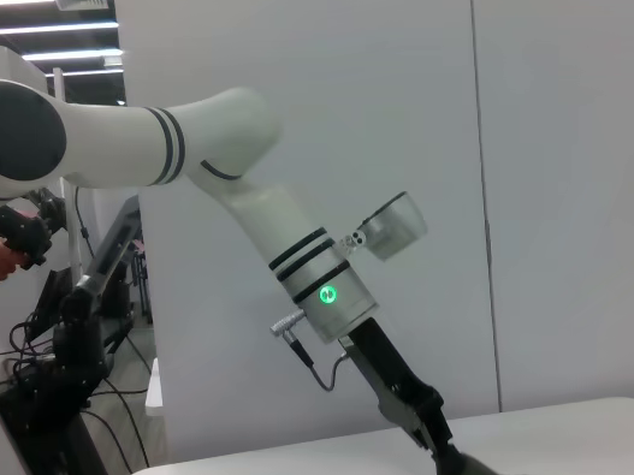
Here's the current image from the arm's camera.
Query: Which has the larger depth value, point <205, 292> or point <11, 434>?
Result: point <11, 434>
Query: For this image, determine the depth of point <547, 324>. No need to be exact. Spell it out.
Result: ninety centimetres
Query: How far away does point <581, 148> sit from the point where this was shot? No need to be exact. Spell it out.
Result: eighty-eight centimetres
